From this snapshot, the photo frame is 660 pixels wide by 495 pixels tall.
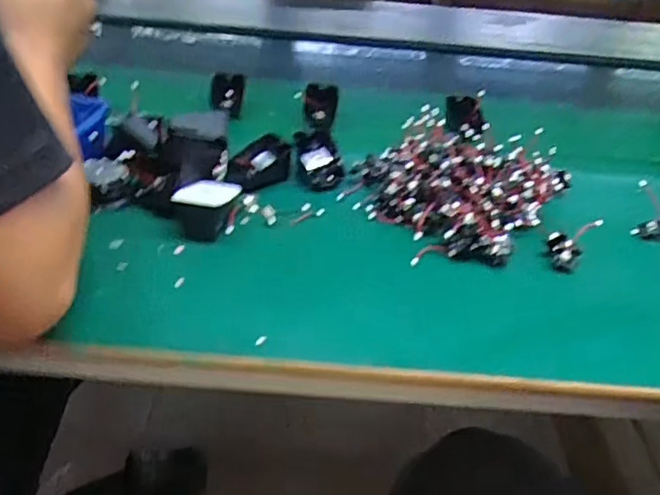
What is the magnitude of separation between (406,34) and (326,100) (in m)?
0.56

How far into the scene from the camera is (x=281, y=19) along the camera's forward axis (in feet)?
4.10

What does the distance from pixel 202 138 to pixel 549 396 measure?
39.6 centimetres

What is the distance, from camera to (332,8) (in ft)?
3.82

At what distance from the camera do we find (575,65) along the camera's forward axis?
104.0 cm

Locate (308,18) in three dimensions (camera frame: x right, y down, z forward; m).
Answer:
(-0.044, -0.461, 1.191)

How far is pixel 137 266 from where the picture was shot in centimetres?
48.3

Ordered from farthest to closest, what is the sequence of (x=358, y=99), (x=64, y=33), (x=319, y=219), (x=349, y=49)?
(x=349, y=49) → (x=358, y=99) → (x=319, y=219) → (x=64, y=33)

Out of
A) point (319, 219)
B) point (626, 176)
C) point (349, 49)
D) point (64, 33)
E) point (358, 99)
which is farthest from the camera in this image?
point (349, 49)

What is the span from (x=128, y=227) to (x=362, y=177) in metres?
0.24

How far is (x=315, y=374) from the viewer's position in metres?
0.41

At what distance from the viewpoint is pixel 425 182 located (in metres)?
0.56

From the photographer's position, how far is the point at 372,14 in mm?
1145

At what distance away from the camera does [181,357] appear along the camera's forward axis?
0.41 metres

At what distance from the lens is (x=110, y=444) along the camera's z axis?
3.346ft

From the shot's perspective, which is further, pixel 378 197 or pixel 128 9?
pixel 128 9

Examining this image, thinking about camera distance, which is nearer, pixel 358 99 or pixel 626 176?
pixel 626 176

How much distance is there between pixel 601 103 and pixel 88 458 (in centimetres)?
105.8

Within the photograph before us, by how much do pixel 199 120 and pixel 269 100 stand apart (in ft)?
0.61

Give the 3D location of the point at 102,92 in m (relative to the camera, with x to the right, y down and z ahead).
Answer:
(-0.258, -0.176, 0.671)

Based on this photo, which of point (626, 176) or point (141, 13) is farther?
point (141, 13)

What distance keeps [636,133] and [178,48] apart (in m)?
0.78

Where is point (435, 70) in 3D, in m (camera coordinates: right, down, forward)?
(0.170, -0.285, 0.953)
